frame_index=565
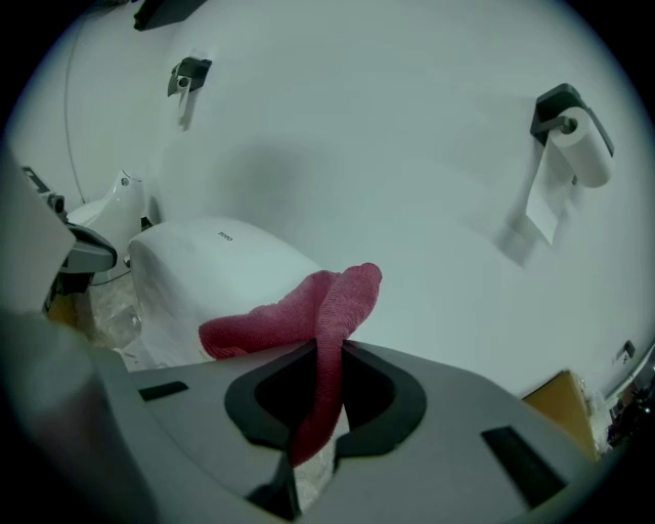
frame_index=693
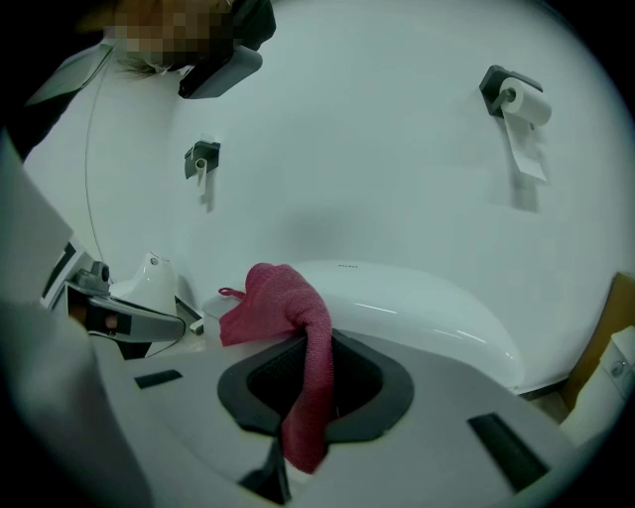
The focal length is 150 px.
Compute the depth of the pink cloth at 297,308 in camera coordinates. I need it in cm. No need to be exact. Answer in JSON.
{"value_cm": 10}
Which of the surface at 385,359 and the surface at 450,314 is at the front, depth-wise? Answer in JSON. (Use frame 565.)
{"value": "surface at 385,359"}
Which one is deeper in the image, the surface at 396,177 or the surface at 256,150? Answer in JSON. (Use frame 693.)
{"value": "surface at 256,150"}
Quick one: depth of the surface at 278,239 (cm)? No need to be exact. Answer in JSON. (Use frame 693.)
{"value_cm": 47}
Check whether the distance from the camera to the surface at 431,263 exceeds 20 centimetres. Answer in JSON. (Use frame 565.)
{"value": true}
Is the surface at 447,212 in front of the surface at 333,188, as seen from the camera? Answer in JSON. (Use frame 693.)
{"value": true}
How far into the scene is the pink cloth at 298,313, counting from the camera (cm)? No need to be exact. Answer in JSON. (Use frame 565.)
{"value_cm": 11}
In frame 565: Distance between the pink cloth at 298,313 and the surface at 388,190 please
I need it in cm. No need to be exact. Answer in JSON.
{"value_cm": 26}
